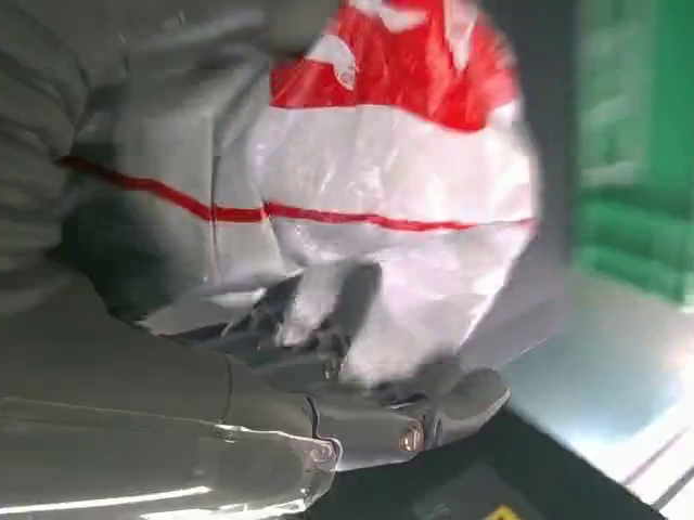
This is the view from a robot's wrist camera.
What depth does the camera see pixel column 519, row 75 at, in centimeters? 28.7 centimeters
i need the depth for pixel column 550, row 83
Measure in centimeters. 30.2 centimeters
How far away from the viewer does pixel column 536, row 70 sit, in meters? 0.292 meters
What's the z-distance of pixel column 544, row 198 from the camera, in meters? 0.351 meters
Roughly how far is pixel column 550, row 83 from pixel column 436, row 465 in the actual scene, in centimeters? 25.4 centimeters
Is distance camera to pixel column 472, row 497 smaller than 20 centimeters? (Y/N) N
